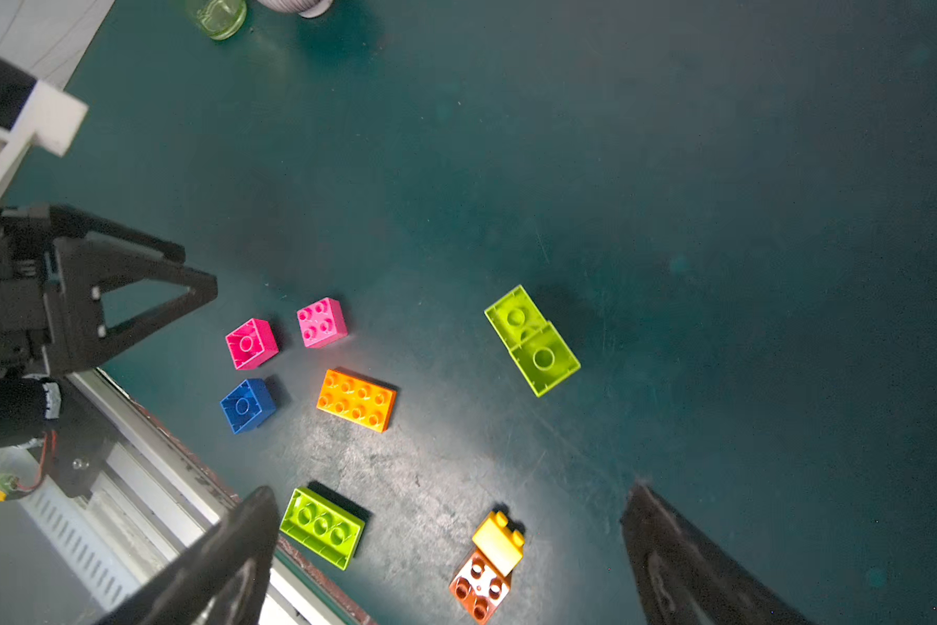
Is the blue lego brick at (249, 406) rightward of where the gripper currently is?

No.

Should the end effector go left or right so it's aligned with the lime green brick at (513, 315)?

right

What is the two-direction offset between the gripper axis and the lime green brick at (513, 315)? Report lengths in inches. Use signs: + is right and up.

[1.8, -1.1]

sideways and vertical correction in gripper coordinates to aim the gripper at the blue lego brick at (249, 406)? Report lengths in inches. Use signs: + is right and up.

[-6.9, -4.9]

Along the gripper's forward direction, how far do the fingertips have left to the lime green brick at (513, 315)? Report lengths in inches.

6.2

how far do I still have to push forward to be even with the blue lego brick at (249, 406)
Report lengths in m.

0.177

